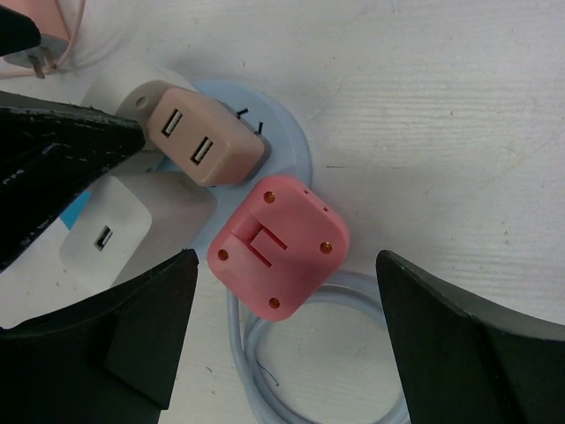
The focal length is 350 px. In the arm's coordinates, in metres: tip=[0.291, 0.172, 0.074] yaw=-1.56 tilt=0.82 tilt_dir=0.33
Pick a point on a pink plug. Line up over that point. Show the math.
Pink plug: pixel (278, 243)
Where the gripper would land: (297, 251)
Error right in the image: about -0.010 m
Error up in the image: about 0.004 m
Image right, in the arm's axes = (cos(yaw), sin(yaw)) = (cos(-1.56), sin(-1.56)) = (0.011, -1.000)
Image up, in the arm's axes = (-sin(yaw), cos(yaw)) = (1.000, 0.011)
Move = error right * image right + error up * image up = -0.010 * (0.011, -1.000) + 0.004 * (1.000, 0.011) = (0.004, 0.010) m
Goal = tip + move = (0.291, 0.172) + (0.004, 0.010) = (0.295, 0.182) m
Length of the move = sqrt(0.004^2 + 0.010^2) = 0.011 m
Lined up before moving (within 0.02 m)? 0.011 < 0.02, so yes
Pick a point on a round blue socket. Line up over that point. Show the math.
Round blue socket: pixel (287, 132)
Where the gripper would land: (297, 251)
Error right in the image: about -0.012 m
Error up in the image: about 0.058 m
Image right, in the arm's axes = (cos(yaw), sin(yaw)) = (cos(-1.56), sin(-1.56)) = (0.011, -1.000)
Image up, in the arm's axes = (-sin(yaw), cos(yaw)) = (1.000, 0.011)
Move = error right * image right + error up * image up = -0.012 * (0.011, -1.000) + 0.058 * (1.000, 0.011) = (0.058, 0.013) m
Goal = tip + move = (0.291, 0.172) + (0.058, 0.013) = (0.349, 0.185) m
Length of the move = sqrt(0.058^2 + 0.013^2) = 0.059 m
Lined up before moving (within 0.02 m)? 0.059 >= 0.02, so no
